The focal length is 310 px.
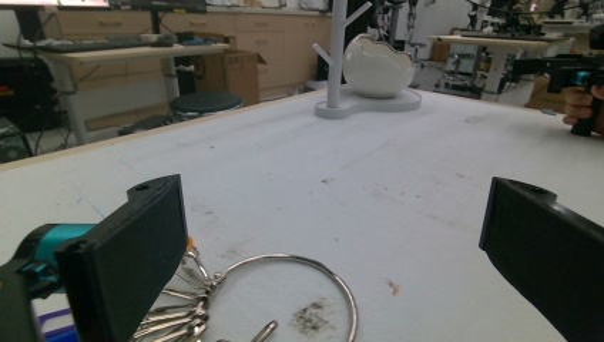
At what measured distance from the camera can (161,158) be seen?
349mm

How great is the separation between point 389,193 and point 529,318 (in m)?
0.143

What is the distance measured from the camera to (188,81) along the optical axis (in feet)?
7.659

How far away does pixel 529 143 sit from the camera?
1.400 feet

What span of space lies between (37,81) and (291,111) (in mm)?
2167

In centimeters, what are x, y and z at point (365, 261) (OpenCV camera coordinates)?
(4.3, 6.1, 20.9)

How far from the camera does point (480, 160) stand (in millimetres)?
371

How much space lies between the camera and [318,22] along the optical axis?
3136 mm

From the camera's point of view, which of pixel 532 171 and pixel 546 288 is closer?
pixel 546 288

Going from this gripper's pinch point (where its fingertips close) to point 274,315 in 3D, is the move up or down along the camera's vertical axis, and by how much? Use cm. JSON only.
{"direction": "down", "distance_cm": 7.2}

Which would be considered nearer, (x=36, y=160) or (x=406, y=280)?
(x=406, y=280)

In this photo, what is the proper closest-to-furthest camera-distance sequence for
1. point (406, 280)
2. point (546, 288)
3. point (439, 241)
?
point (546, 288) → point (406, 280) → point (439, 241)

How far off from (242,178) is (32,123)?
234.0 cm

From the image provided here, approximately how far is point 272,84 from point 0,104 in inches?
76.26

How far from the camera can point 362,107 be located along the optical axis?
543mm

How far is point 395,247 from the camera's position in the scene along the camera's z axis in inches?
8.77

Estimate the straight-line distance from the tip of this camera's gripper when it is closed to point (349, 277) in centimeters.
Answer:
10.4

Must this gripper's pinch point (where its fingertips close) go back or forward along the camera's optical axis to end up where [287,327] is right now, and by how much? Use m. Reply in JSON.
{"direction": "forward", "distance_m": 0.049}

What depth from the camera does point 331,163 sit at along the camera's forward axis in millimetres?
351

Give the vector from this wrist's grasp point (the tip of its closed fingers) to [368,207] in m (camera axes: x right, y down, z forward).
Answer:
(0.048, 0.024, 0.156)

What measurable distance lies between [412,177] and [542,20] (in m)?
2.559

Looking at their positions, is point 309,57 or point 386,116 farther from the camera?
point 309,57

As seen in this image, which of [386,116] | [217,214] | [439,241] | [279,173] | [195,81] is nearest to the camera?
[439,241]

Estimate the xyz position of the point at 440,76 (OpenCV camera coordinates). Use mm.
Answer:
(1562, -1069, 3468)

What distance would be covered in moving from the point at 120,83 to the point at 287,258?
2197 mm

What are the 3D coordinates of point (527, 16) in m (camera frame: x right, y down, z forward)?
(1.590, -1.091, 2.161)

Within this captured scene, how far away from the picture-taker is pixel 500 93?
221.9 centimetres
